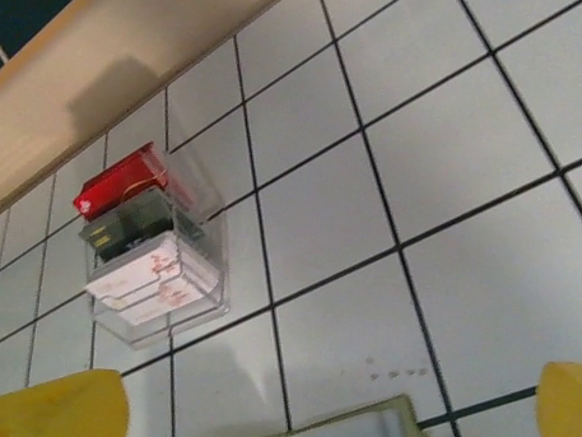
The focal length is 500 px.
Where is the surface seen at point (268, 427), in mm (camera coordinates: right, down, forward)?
(-14, 130, 316)

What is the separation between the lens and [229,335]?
36.2cm

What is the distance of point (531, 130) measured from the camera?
0.924 ft

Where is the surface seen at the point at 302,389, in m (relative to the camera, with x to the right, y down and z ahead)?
(0.007, 0.105, 0.311)

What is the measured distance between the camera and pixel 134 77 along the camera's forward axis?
582 millimetres

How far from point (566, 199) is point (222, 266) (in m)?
0.238

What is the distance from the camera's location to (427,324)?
27.7cm

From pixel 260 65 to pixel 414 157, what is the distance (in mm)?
205

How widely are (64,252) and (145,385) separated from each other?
223 millimetres

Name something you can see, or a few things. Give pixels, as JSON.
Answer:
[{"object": "clear box", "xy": [152, 245]}]

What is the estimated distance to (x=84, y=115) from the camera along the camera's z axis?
0.618 meters

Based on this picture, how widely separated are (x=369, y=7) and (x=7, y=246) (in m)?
0.525

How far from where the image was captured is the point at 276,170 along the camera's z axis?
0.398 metres

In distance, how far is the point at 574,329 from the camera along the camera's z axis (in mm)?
232

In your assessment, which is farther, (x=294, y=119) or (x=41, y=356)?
(x=41, y=356)

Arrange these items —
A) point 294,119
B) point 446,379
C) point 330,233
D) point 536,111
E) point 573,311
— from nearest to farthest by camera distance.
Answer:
point 573,311, point 446,379, point 536,111, point 330,233, point 294,119

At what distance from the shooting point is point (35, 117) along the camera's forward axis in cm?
61.4

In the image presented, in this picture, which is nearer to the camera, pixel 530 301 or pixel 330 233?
pixel 530 301
